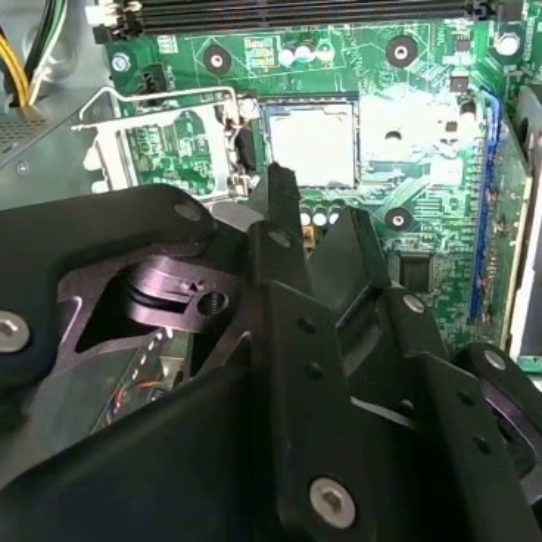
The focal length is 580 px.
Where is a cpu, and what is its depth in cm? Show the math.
Position in the image: (311, 146)
Edges: (265, 144), (357, 141)
Size in the image = √((357 - 265)² + (144 - 141)²) = 92 px
True size ≈ 4.0 cm
Depth = focal length · true size / size in the image = 580 · 4.0 / 92 = 25.2 cm
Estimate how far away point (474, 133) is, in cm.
23.7
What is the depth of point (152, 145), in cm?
27.3
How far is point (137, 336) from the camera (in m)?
0.116
